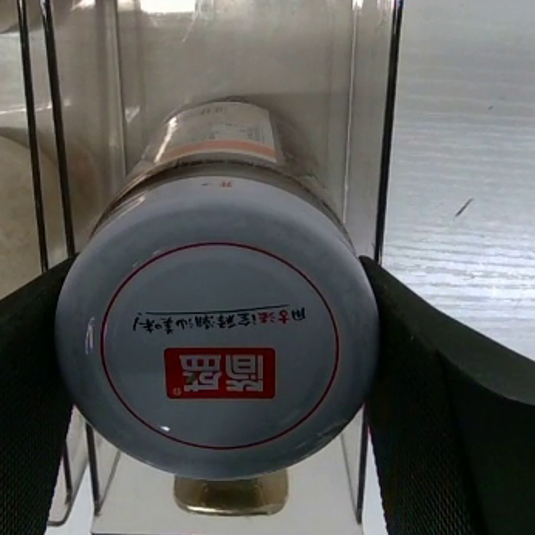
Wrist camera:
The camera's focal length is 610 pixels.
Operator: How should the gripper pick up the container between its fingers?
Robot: Close the fingers evenly on both sides of the lid and lift it gently, keeping clear of the walls around it.
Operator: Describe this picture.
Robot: A jar with a pale lid bearing a red label sits between two black gripper fingers, in a clear container beside a pale, grained surface.
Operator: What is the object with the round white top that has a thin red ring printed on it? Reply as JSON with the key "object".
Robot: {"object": "jar"}
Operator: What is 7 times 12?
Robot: It's 84.
